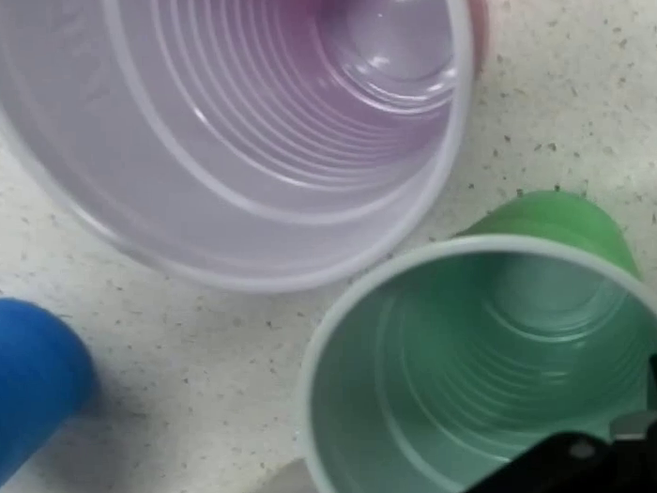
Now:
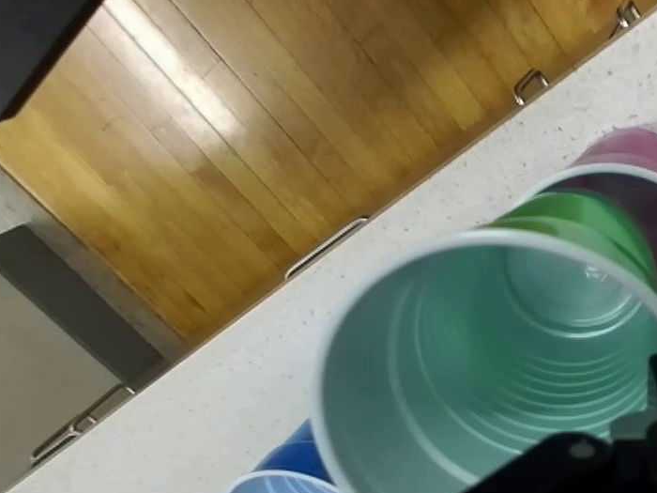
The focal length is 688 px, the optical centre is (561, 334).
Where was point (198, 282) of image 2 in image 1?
out of view
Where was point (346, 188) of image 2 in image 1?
hidden
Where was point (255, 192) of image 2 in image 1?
hidden
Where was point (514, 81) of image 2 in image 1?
hidden
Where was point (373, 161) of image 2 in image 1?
hidden
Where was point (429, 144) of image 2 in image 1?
hidden
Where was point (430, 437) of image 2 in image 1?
moved
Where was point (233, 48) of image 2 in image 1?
out of view
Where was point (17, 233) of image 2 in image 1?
out of view
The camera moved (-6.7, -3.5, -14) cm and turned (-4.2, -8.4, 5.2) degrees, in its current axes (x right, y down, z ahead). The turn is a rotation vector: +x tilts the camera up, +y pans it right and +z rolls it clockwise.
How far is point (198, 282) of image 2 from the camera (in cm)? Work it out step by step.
Same point in image 1: out of view, so can't triangulate
Estimated depth ≈ 157.1 cm
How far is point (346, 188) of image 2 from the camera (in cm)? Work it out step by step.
Same point in image 1: hidden, so can't triangulate
Estimated depth ≈ 137.4 cm
